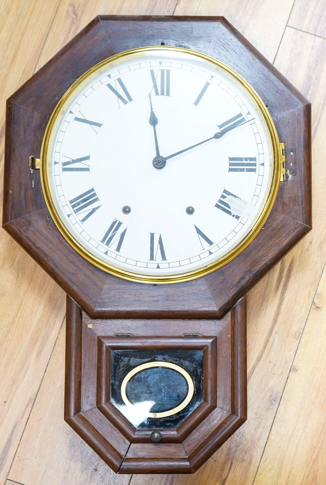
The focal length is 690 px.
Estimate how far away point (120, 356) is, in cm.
96.8
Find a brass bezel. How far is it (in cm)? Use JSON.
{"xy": [207, 267], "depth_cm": 95.1}
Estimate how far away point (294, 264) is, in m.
1.09
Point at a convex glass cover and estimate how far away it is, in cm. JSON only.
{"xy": [160, 165], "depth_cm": 96.1}
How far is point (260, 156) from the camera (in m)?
0.96
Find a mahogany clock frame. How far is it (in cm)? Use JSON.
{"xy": [141, 297], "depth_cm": 95.0}
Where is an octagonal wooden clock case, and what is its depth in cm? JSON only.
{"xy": [155, 222], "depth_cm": 95.9}
